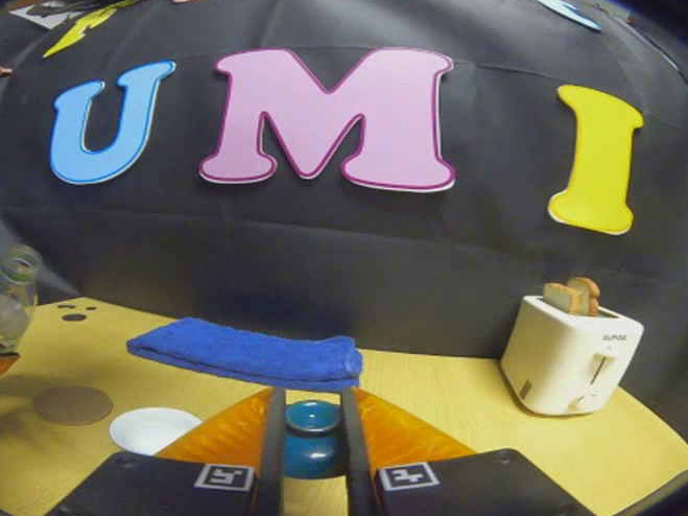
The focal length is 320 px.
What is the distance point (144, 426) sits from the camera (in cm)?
20.3

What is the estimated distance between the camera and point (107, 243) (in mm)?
507

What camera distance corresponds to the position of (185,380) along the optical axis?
339 millimetres

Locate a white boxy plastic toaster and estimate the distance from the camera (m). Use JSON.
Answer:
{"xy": [568, 353], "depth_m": 0.270}

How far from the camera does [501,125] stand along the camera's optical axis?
0.39 m

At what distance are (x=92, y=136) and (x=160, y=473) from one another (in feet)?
2.32

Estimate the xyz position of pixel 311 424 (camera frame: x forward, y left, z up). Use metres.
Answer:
(0.110, 0.011, -0.075)

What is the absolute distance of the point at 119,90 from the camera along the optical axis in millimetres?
410

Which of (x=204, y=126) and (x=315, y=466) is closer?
(x=315, y=466)

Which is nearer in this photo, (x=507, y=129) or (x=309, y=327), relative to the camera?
(x=507, y=129)

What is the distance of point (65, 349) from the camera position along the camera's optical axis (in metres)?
0.33

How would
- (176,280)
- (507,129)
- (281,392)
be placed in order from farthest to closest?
(176,280) → (507,129) → (281,392)

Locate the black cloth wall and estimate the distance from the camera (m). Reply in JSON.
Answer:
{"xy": [309, 241], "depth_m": 0.467}

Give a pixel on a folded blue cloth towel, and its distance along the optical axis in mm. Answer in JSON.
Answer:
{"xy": [252, 353], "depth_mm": 423}

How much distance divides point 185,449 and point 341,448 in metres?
0.06

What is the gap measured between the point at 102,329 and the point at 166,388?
0.26m

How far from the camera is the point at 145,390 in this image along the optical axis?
290 mm

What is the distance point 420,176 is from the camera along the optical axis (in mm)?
422

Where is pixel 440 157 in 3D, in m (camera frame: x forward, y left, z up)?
(0.413, -0.139, 0.164)

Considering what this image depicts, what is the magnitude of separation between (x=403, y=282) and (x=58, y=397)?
0.51 meters
